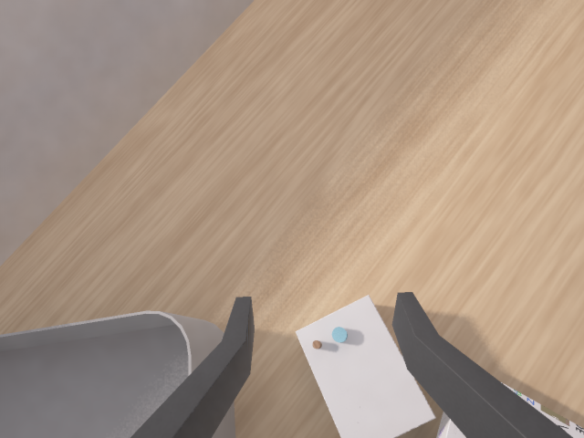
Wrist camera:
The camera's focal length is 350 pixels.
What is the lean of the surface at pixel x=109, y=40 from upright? approximately 0°
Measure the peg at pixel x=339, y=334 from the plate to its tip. approximately 7 millimetres
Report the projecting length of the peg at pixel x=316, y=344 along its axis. approximately 7 millimetres
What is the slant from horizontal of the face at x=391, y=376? approximately 0°
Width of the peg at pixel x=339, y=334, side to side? approximately 9 millimetres
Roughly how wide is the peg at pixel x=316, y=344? approximately 5 millimetres
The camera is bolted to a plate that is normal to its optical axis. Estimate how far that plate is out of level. approximately 24°
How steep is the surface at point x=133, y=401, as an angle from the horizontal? approximately 0°
